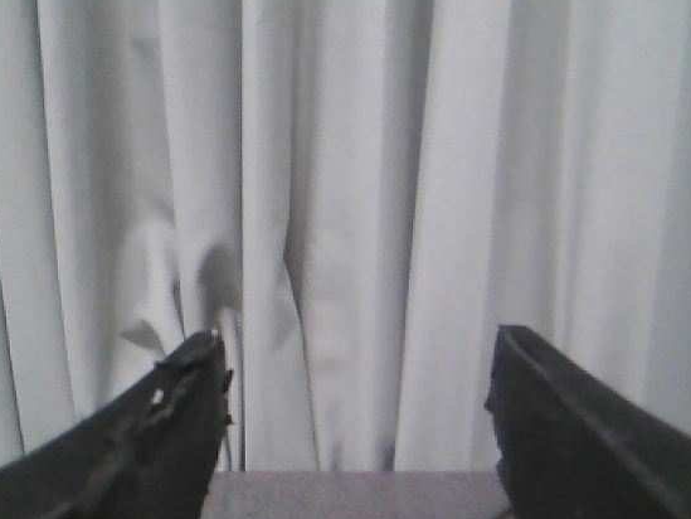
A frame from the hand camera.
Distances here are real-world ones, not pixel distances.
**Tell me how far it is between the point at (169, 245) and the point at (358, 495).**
0.330 m

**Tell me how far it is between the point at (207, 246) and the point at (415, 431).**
0.299 m

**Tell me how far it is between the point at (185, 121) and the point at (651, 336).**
0.521 m

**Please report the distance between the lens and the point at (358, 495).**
0.635 m

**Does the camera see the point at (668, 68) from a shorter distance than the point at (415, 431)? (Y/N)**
Y

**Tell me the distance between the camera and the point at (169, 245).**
0.692 m

